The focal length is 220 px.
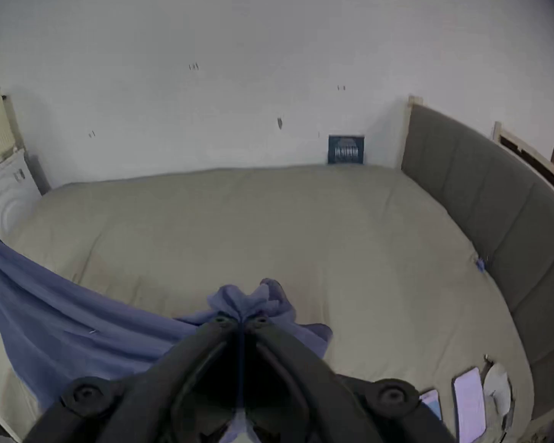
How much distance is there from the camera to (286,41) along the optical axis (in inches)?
25.62

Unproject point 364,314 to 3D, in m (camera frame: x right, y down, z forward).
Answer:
(0.179, 0.185, 0.393)

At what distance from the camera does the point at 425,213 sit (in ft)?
1.987

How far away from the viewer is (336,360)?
329mm

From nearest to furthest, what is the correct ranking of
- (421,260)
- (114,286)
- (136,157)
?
1. (114,286)
2. (421,260)
3. (136,157)

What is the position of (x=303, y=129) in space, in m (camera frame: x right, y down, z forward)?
(0.124, -0.395, 0.887)

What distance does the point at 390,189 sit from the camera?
2.443 ft

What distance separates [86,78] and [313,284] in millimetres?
1262

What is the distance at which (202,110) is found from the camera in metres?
0.798

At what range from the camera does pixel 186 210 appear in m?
0.668

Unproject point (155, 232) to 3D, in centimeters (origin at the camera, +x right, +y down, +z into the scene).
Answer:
(-35.9, 3.6, 57.7)

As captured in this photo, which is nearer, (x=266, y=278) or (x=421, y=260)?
(x=266, y=278)

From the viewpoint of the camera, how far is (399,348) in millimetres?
331

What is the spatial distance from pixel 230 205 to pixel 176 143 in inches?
18.19

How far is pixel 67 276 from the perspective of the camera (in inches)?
15.99

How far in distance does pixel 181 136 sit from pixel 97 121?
0.481 meters

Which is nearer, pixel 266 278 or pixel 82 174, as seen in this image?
pixel 266 278

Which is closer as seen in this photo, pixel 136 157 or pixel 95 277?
pixel 95 277

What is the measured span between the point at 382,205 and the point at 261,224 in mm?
402

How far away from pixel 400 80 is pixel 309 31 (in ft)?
1.496

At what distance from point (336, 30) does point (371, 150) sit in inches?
22.11

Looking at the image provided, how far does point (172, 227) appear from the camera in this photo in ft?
1.971

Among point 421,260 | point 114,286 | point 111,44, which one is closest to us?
point 114,286
